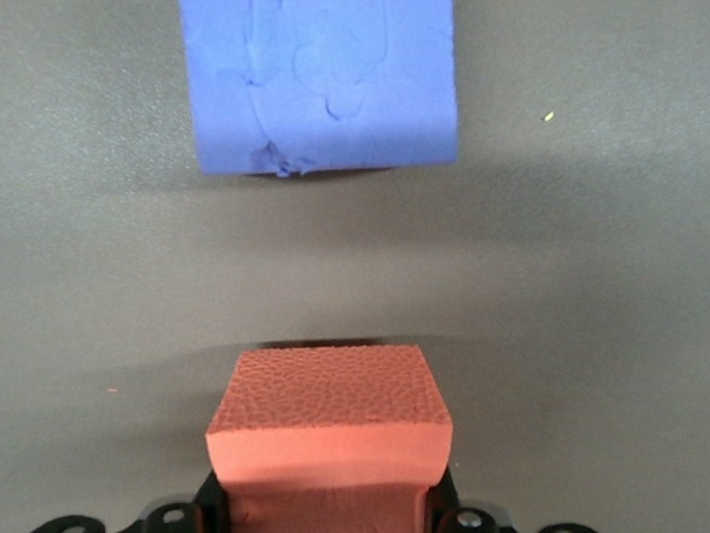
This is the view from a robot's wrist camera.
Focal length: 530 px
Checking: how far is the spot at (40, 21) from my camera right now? 16.8 centimeters.
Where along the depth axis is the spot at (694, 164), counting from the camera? 19.5 centimeters.
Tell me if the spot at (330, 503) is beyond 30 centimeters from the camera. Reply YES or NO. NO.
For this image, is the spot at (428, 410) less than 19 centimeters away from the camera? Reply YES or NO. YES.
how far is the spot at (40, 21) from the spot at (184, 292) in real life 9.5 centimeters.
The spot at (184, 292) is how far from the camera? 18.7 centimeters.
